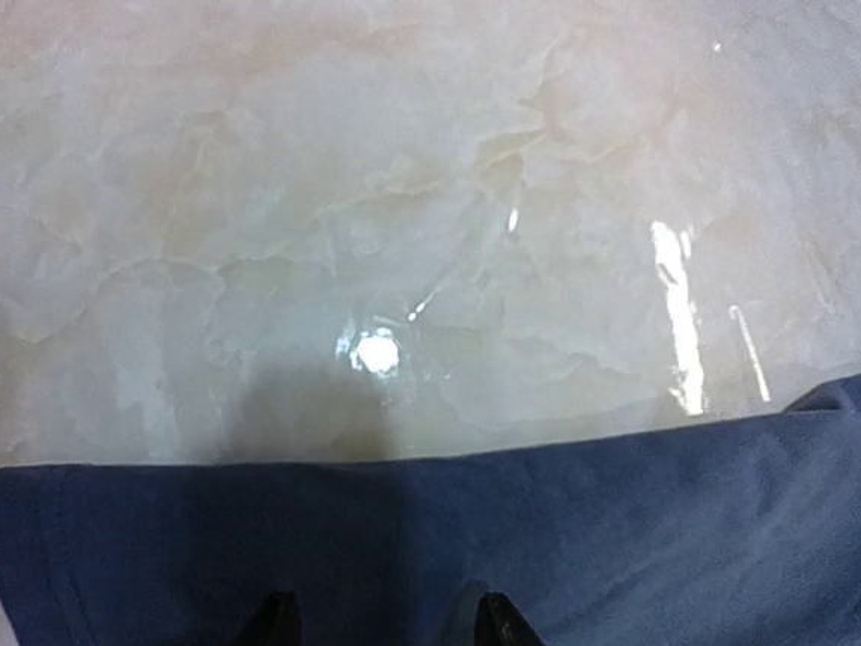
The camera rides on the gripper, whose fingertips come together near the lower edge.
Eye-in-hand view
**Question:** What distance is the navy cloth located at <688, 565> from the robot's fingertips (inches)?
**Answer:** around 3.2 inches

